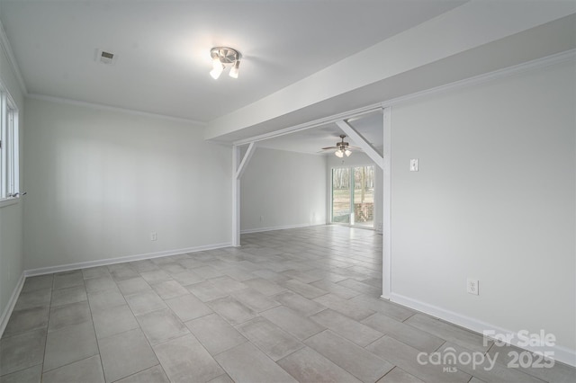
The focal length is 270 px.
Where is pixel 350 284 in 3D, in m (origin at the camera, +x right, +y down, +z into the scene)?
(0.81, 1.20, 3.45)

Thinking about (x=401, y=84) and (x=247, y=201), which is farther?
(x=247, y=201)

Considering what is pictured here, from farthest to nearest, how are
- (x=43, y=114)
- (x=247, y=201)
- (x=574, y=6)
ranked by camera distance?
(x=247, y=201)
(x=43, y=114)
(x=574, y=6)

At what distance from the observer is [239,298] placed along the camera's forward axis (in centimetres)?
300

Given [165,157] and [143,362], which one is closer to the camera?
[143,362]

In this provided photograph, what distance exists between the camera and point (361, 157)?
871 centimetres

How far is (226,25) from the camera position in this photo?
84.3 inches

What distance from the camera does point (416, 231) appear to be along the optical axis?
2779mm

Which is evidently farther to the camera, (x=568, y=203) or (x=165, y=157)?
(x=165, y=157)

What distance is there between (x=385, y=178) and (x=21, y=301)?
424cm

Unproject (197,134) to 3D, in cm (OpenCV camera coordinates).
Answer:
(-179, -113, 528)

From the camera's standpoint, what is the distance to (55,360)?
192 centimetres

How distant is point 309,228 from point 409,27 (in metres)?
6.79

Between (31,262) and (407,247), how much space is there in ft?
16.3

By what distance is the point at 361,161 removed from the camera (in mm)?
8727

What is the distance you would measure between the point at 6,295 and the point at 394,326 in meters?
3.65

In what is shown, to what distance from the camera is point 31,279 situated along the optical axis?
363 cm

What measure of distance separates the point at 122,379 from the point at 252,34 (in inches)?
107

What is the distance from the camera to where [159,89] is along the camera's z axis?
3516 mm

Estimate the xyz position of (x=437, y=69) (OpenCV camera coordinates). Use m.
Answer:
(1.22, -0.99, 2.17)

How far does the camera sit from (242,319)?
253cm

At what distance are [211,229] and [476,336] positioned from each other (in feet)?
14.9

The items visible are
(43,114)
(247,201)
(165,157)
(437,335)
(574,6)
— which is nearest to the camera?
(574,6)
